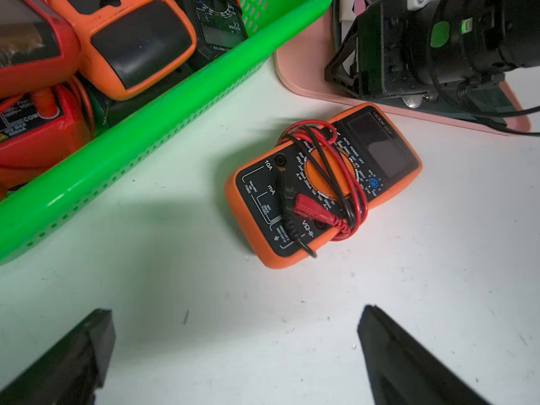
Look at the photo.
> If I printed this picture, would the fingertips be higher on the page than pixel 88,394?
yes
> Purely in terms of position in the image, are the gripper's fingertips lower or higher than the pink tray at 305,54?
lower
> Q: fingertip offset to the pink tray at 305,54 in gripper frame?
right by 3.3 inches, then up by 2.5 inches, then forward by 11.1 inches
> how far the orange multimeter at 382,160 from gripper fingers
7.3 inches
